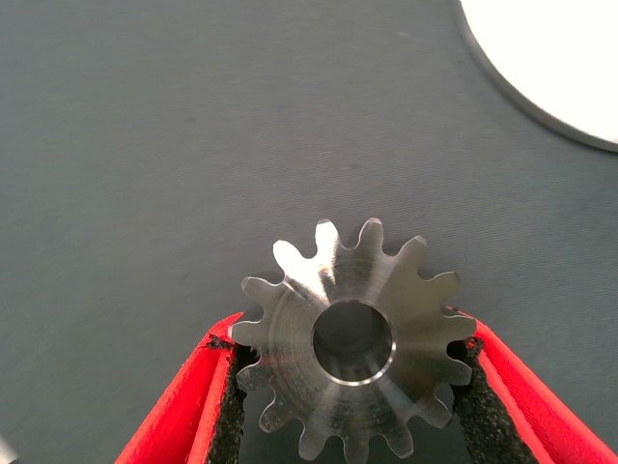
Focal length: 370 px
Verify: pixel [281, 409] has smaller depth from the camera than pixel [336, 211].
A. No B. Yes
B.
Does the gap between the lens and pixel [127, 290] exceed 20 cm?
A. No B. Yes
A.
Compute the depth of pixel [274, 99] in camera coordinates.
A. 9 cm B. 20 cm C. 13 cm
C.
